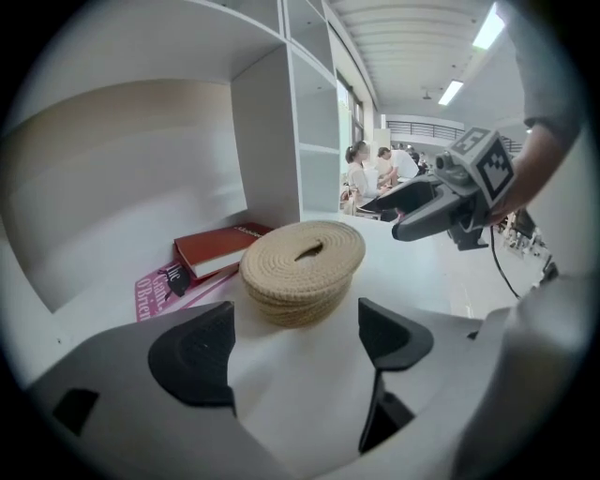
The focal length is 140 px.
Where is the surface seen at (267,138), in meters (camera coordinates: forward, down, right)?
(0.295, -0.238, -0.074)

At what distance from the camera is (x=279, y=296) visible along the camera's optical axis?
14.7 cm

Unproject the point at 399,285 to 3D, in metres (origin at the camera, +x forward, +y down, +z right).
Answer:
(0.236, 0.095, 0.199)

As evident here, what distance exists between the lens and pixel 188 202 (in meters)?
0.39

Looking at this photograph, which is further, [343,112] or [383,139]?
[383,139]

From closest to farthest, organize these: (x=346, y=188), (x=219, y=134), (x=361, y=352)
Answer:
(x=361, y=352) < (x=219, y=134) < (x=346, y=188)

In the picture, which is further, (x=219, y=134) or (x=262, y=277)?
(x=219, y=134)

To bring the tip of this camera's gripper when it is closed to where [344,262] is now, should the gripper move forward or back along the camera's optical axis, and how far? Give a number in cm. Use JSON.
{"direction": "forward", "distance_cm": 7.6}

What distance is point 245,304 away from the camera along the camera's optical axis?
230 millimetres

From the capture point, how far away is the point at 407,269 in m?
0.27

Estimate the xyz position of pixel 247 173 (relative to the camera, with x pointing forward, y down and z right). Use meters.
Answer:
(0.386, -0.189, -0.151)

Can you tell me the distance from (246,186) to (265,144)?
0.500 ft

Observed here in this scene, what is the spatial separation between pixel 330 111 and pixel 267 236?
494mm

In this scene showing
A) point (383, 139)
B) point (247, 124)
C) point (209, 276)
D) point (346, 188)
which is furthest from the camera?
point (383, 139)

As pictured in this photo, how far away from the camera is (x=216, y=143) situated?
0.41 meters

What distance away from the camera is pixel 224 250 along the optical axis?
0.862 ft

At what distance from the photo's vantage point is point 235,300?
23.7cm

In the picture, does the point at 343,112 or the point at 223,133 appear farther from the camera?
the point at 343,112

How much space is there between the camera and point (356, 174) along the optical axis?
142.4cm

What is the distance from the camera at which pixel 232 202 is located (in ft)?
1.75

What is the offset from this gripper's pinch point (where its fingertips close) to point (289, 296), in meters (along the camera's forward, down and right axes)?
(0.036, 0.011, -0.018)

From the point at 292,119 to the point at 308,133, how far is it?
0.920 ft

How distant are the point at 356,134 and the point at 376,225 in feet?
11.19

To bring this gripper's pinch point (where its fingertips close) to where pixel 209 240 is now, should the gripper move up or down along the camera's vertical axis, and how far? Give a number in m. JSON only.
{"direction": "up", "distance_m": 0.046}

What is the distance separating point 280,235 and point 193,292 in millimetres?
204

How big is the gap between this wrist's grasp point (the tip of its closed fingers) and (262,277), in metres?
0.08

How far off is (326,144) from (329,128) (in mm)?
59
